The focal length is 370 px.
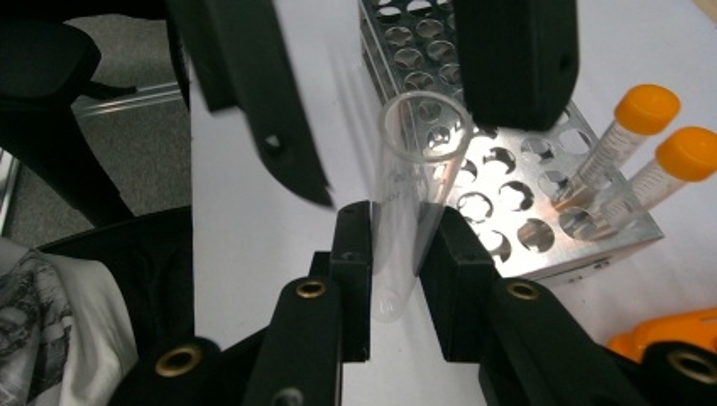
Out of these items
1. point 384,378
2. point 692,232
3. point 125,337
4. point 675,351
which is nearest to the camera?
point 675,351

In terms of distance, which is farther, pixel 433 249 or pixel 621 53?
pixel 621 53

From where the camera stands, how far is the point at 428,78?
0.237 meters

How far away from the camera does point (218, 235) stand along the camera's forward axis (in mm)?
277

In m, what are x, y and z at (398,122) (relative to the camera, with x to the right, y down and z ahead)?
(0.007, -0.015, 0.067)

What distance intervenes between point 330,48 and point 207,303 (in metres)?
0.258

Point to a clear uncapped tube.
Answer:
(413,203)

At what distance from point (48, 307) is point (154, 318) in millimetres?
84

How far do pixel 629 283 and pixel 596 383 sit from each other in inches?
9.93

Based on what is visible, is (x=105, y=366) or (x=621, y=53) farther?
(x=621, y=53)

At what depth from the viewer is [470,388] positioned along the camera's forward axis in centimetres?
22.3

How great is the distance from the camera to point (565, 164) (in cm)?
20.4

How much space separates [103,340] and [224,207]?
167 millimetres

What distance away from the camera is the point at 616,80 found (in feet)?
1.069

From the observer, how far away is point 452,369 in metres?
0.228

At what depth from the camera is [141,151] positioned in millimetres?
1133

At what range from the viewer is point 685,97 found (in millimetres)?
314

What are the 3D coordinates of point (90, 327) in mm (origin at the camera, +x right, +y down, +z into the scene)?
(-236, 110, 322)
